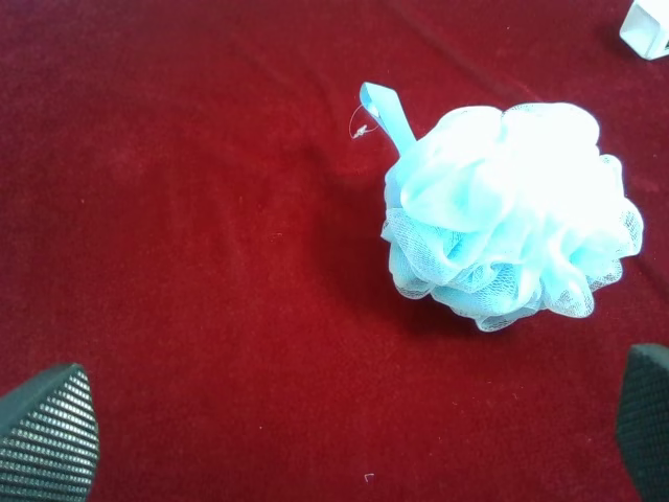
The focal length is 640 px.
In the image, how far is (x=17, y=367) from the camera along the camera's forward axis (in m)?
0.377

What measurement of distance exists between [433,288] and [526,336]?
75 mm

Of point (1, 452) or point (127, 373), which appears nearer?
point (1, 452)

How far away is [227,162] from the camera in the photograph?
0.473 m

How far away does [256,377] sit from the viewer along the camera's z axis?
14.88 inches

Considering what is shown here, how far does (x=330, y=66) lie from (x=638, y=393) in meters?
0.465

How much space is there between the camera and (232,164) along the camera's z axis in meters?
0.472

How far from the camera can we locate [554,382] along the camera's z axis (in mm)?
382

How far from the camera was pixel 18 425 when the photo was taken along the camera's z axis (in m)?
0.095

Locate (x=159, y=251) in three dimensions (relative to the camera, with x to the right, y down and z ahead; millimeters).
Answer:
(-119, -1, 426)

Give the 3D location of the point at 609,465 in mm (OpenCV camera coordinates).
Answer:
(150, 118, 356)

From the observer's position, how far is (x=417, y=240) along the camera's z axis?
351mm

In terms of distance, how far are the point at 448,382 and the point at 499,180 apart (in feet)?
0.419

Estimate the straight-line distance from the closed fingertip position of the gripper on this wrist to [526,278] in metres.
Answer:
0.238

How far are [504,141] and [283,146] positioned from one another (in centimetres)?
19.1

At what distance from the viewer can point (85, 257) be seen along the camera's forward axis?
422 mm

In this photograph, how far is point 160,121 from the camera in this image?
1.619ft

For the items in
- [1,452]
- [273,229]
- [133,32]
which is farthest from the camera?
[133,32]

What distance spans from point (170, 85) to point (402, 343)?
287 mm

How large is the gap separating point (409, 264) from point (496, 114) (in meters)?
0.099

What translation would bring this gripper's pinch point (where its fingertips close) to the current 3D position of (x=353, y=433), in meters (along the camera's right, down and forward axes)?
(0.005, 0.074, 0.241)

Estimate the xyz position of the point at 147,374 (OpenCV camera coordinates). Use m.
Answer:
(-0.112, 0.072, 0.377)

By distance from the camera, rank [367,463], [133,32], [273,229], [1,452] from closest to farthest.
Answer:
[1,452], [367,463], [273,229], [133,32]

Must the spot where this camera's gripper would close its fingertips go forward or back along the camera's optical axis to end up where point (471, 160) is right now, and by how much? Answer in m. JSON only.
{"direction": "forward", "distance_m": 0.216}

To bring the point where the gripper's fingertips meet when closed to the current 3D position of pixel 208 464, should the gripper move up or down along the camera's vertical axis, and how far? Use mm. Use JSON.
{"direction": "down", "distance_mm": 88}

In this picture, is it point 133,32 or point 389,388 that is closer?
point 389,388
